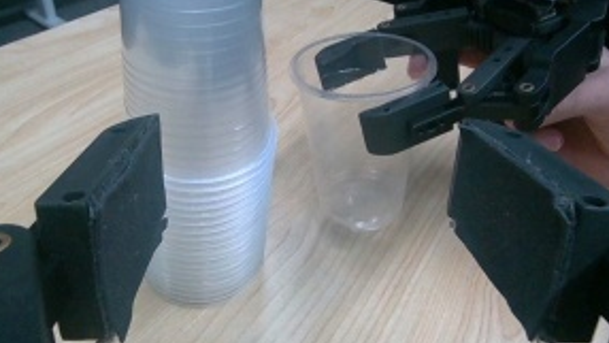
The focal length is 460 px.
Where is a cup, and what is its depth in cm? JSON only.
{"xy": [360, 180], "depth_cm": 23.5}
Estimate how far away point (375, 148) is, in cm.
20.6
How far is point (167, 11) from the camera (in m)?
0.155
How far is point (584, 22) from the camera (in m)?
0.205
